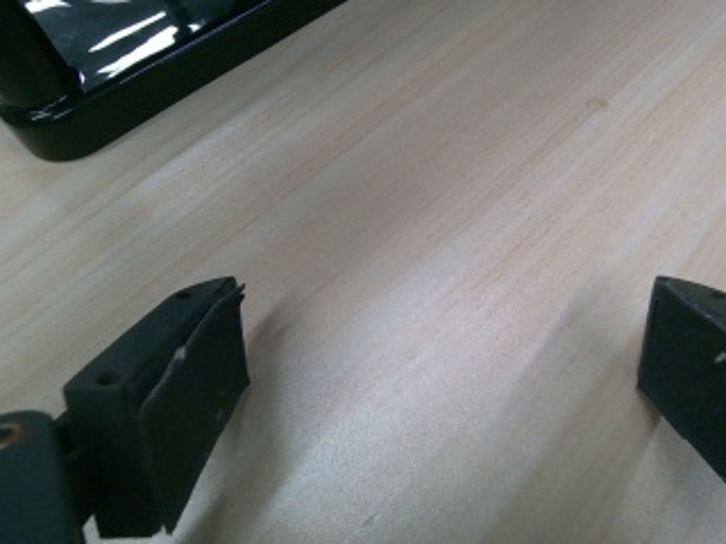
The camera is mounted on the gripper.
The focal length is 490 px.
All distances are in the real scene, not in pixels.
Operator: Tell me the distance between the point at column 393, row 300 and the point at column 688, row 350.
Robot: 2.3 in
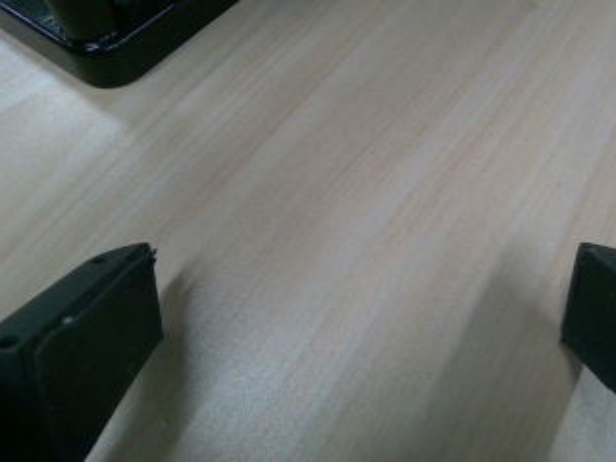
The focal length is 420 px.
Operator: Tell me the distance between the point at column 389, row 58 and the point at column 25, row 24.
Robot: 4.4 in
